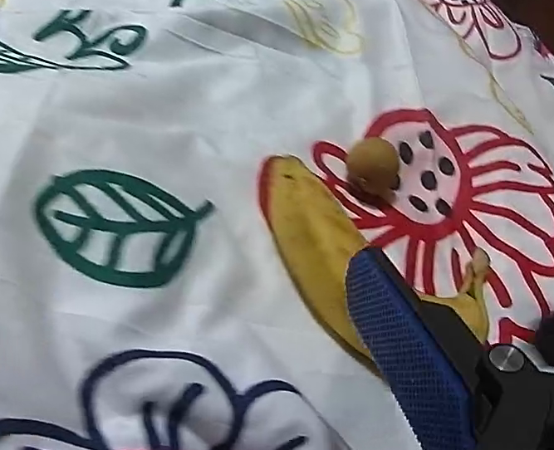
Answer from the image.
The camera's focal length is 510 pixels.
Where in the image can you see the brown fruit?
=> (373, 162)
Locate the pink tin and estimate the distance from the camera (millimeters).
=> Not in this picture.
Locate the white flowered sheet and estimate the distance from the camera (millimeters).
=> (60, 79), 180 mm
